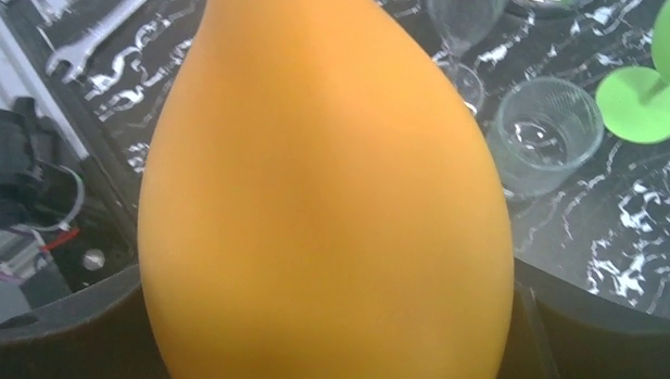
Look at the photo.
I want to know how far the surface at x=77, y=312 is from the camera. Somewhere near 0.080 m.
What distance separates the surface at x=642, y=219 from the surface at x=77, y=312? I'd say 0.435 m.
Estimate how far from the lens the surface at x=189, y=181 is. About 0.067 m from the camera.
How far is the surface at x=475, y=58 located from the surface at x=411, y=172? Estimated: 0.429 m.
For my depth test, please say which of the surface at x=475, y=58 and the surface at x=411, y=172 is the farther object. It would be the surface at x=475, y=58.
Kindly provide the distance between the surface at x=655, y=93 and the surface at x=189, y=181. Roughly 0.450 m in a straight line.
